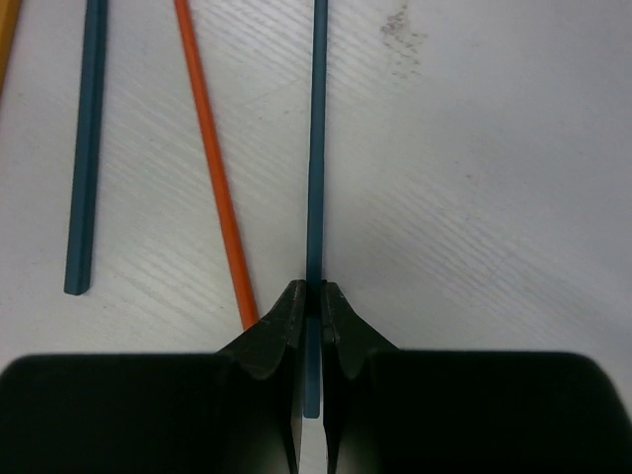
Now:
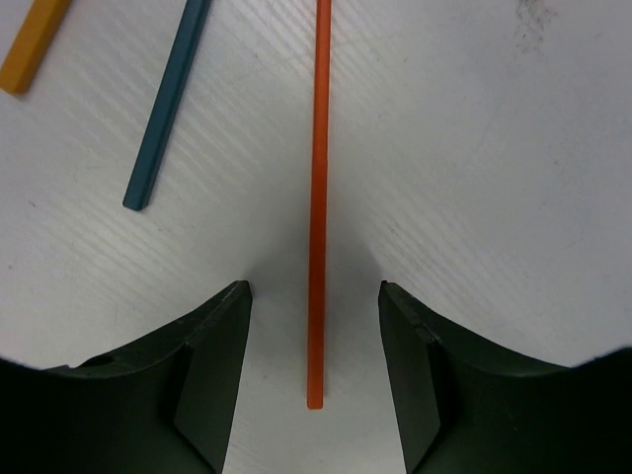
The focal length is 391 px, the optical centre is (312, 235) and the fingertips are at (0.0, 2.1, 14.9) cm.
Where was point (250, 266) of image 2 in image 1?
[189, 322]
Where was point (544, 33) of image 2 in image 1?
[418, 55]
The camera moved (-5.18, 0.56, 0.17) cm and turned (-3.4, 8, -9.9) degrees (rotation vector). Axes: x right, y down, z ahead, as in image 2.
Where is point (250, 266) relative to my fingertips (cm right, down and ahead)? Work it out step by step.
In image 1: (189, 322)
Lens distortion: small
With the camera's turn undone = (189, 322) rotated by (3.4, -8, 9.9) degrees = (116, 274)
Disparity in x = 116 - 250 = -134 px
Pixels from centre = 116 - 312 = -196 px
Depth = (focal length × move right - pixels from centre × move ahead) / disparity = (391 × (-5.18) - (-196) × 0.17) / (-134) = (-2025.38 - (-33.32)) / (-134) = -1992.06 / (-134) = 14.9 cm
Right of the camera = (x - centre x) × depth / focal length = (250 - 312) × 14.9 / 391 = -2.4 cm
Down from the camera = (y - centre y) × depth / focal length = (266 - 235) × 14.9 / 391 = 1.2 cm
Offset = (right, down, depth) - fingertips = (-2.4, 1.2, 14.9) - (0.0, 2.1, 14.9) = (-2.4, -0.9, 0.0) cm
Between the fingers? maybe
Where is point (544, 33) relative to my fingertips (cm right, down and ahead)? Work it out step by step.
In image 1: (418, 55)
Lens distortion: small
With the camera's turn undone = (418, 55) rotated by (3.4, -8, 9.9) degrees = (394, 49)
Disparity in x = 394 - 544 = -150 px
Pixels from centre = 394 - 312 = 82 px
Depth = (focal length × move right - pixels from centre × move ahead) / disparity = (391 × (-5.18) - 82 × 0.17) / (-150) = (-2025.38 - 13.94) / (-150) = -2039.32 / (-150) = 13.6 cm
Right of the camera ≈ 8.2 cm
Down from the camera ≈ -7.2 cm
Offset = (right, down, depth) - fingertips = (8.2, -7.2, 13.6) - (0.0, 2.1, 14.9) = (8.2, -9.3, -1.3) cm
Between the fingers? no
